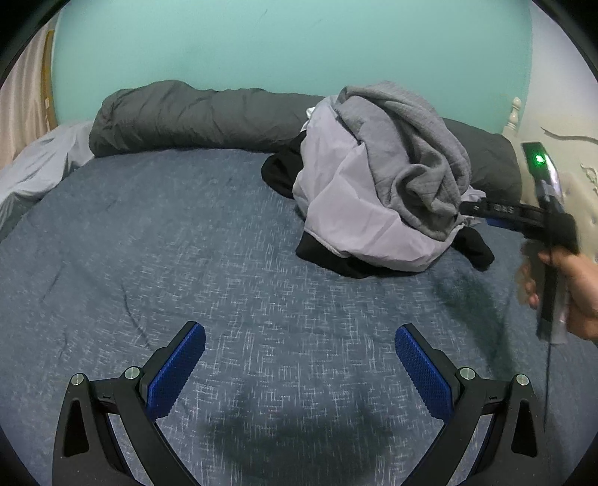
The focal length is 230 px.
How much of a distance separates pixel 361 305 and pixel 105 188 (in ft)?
2.152

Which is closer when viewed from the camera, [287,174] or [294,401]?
[294,401]

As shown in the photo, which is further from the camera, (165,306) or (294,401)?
(165,306)

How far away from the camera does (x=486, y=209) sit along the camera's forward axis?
8.04 inches

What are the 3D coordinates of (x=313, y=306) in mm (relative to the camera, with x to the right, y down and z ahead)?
(20, 64, 290)

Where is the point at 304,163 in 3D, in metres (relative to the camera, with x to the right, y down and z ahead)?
(0.012, -0.165, 0.390)

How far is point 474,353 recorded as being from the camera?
9.58 inches

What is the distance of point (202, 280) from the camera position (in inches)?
11.63

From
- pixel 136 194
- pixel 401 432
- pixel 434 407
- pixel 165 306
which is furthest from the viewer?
pixel 136 194

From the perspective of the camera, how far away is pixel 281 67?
68.6 centimetres

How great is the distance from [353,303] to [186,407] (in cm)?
24.0

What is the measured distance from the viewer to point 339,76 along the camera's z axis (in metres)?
0.710

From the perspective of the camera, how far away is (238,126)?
57.9cm

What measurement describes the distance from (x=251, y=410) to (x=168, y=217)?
0.359 metres

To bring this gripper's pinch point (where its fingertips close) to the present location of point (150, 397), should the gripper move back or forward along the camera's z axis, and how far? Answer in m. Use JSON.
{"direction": "back", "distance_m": 0.075}

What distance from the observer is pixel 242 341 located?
9.48 inches

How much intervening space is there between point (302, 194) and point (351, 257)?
0.137m

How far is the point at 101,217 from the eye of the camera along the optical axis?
356mm

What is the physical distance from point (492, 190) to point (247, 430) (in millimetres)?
1005

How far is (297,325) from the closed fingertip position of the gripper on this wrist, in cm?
14.4

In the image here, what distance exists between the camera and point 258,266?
329 mm

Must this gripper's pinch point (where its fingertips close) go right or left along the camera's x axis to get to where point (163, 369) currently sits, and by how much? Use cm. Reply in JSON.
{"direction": "left", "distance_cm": 5.0}

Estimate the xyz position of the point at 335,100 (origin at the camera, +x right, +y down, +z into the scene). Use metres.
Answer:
(0.096, -0.397, 0.490)

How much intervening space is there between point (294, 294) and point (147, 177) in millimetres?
501

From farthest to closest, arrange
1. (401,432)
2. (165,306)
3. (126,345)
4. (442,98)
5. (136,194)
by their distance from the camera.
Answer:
(442,98) → (136,194) → (165,306) → (126,345) → (401,432)

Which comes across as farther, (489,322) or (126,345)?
(489,322)

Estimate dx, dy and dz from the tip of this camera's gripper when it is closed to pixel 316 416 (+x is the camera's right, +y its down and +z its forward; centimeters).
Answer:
(1.8, 12.2, 5.6)
